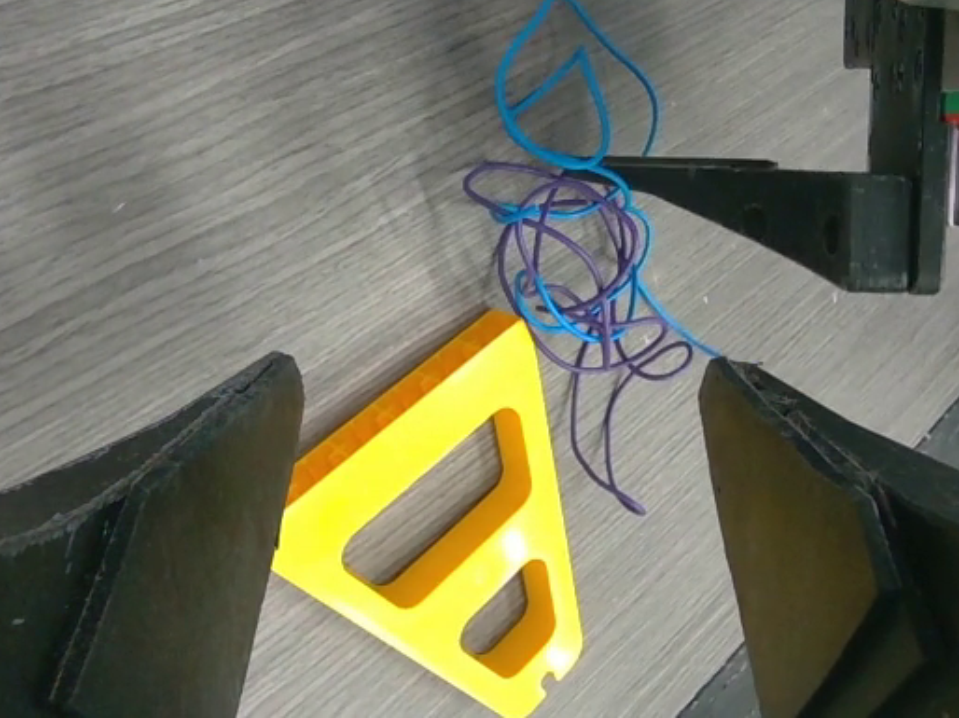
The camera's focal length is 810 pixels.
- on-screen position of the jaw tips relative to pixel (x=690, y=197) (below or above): Below.
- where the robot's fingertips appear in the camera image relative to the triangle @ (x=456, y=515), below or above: Above.
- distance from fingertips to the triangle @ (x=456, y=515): 0.121 m.
